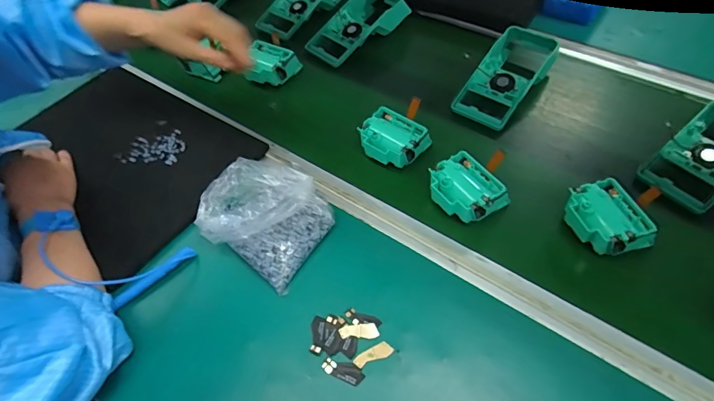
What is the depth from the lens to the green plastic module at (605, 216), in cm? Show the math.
Edge pixels: (580, 185), (637, 249)
Physical span across the line of sight ~ 9.1 cm
Span in pixels = sqrt((637 - 580)**2 + (249 - 185)**2) = 86 px
Focal length ~ 420 px
Distance = focal length * physical span / span in pixels = 420 * 9.1 / 86 = 44.4 cm
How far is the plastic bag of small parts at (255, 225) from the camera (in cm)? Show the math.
Edge pixels: (214, 179), (311, 253)
Physical span across the line of sight ~ 13.6 cm
Span in pixels = sqrt((311 - 214)**2 + (253 - 179)**2) = 122 px
Distance = focal length * physical span / span in pixels = 420 * 13.6 / 122 = 46.8 cm
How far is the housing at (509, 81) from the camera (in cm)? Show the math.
Edge pixels: (539, 32), (474, 121)
Physical span across the line of sight ~ 16.0 cm
Span in pixels = sqrt((539 - 474)**2 + (121 - 32)**2) = 110 px
Distance = focal length * physical span / span in pixels = 420 * 16.0 / 110 = 61.1 cm
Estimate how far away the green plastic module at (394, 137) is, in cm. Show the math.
Edge pixels: (363, 122), (424, 152)
Physical span across the line of sight ~ 8.8 cm
Span in pixels = sqrt((424 - 363)**2 + (152 - 122)**2) = 68 px
Distance = focal length * physical span / span in pixels = 420 * 8.8 / 68 = 54.4 cm
